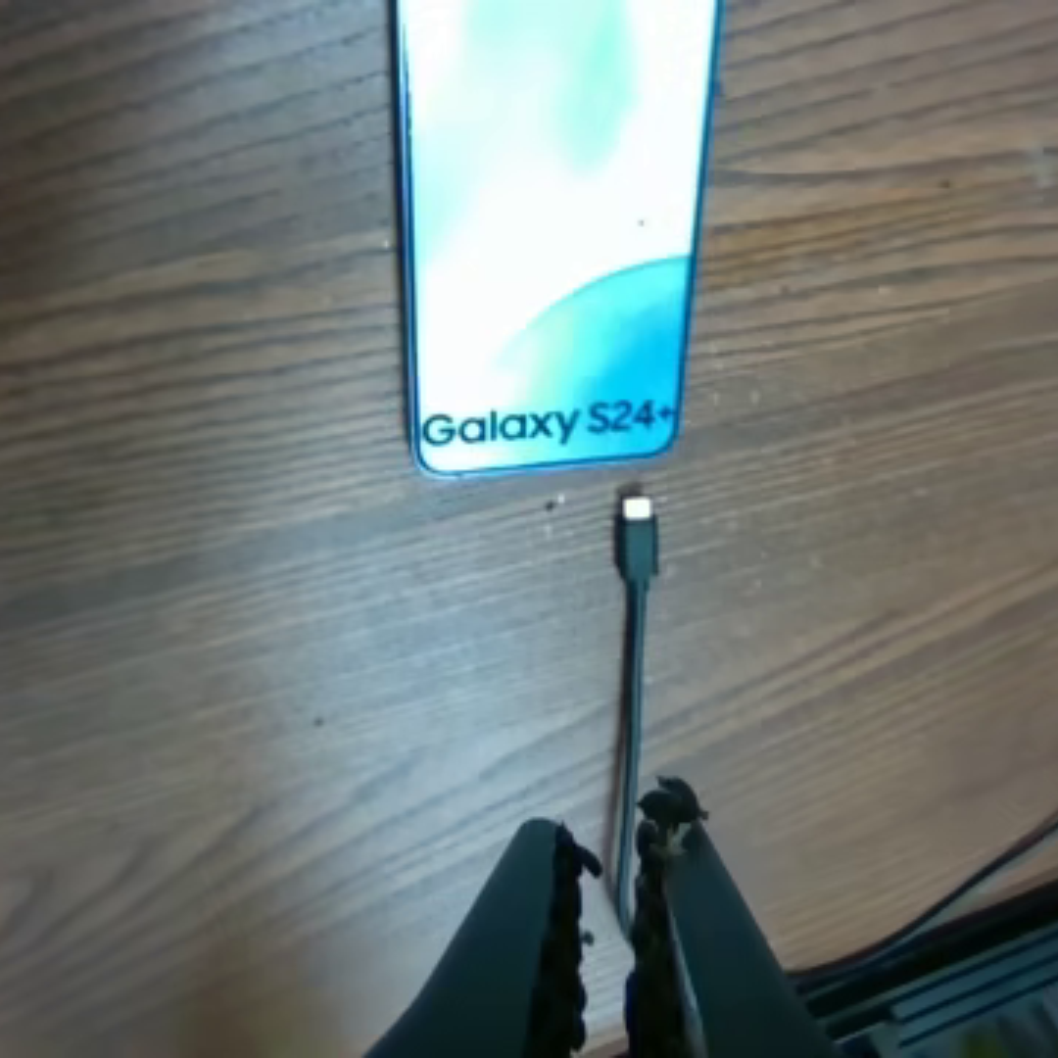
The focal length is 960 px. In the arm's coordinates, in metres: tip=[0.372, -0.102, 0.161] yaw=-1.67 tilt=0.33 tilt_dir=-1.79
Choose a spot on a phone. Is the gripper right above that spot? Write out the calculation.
Phone: at (556, 86)
Where the gripper would land: (354, 354)
Gap right in the image ≈ 0.051 m
Gap up in the image ≈ 0.060 m
Image right, in the arm's axes = (cos(yaw), sin(yaw)) = (cos(-1.67), sin(-1.67)) = (-0.099, -0.995)
Image up, in the arm's axes = (-sin(yaw), cos(yaw)) = (0.995, -0.099)
Move = gap right * image right + gap up * image up = 0.051 * (-0.099, -0.995) + 0.060 * (0.995, -0.099) = (0.055, -0.057) m
Goal = tip + move = (0.372, -0.102) + (0.055, -0.057) = (0.427, -0.159) m
Distance to move = sqrt(0.055^2 + (-0.057)^2) = 0.079 m
Lined up (within 0.02 m)? 0.079 >= 0.02, so no
